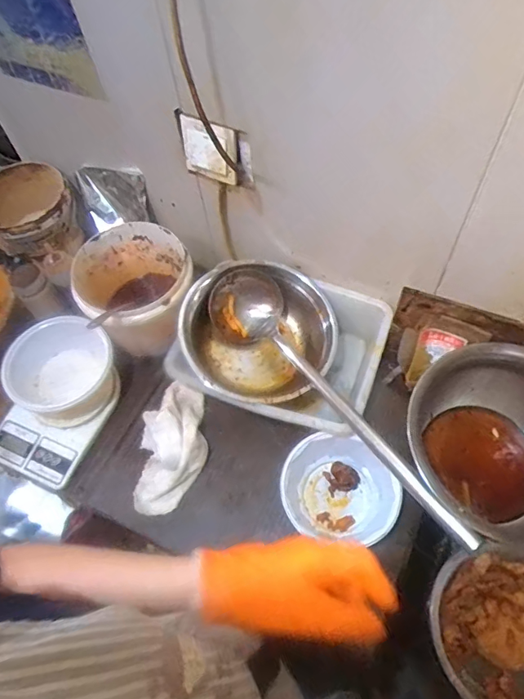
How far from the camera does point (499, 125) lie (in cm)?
48.7

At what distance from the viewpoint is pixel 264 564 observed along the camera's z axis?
0.41 metres

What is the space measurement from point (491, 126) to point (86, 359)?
2.228ft

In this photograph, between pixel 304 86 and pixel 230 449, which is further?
pixel 230 449

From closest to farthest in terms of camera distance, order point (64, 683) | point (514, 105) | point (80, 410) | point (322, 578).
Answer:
1. point (64, 683)
2. point (322, 578)
3. point (514, 105)
4. point (80, 410)

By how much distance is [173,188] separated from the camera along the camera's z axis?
2.651ft

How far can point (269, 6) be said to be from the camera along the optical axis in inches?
20.59

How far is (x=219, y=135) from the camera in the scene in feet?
2.19

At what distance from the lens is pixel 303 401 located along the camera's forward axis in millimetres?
791

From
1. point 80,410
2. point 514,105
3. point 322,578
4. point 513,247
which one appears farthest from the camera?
point 80,410

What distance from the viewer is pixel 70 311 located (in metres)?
0.83

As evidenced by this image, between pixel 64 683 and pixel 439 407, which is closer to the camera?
pixel 64 683

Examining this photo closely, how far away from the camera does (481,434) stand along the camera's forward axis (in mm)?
755

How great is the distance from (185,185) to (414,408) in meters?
0.50

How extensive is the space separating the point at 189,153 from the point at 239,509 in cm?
53.1

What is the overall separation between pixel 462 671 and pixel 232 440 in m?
0.43

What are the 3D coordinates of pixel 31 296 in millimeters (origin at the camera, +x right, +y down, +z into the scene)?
(-381, -88, 802)

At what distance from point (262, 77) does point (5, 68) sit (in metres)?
0.58

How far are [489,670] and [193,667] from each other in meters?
0.42

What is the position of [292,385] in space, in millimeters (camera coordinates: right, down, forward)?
(51, 59, 803)

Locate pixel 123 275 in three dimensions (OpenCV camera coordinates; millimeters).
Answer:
(-262, -140, 918)

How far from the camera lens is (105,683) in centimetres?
28.9
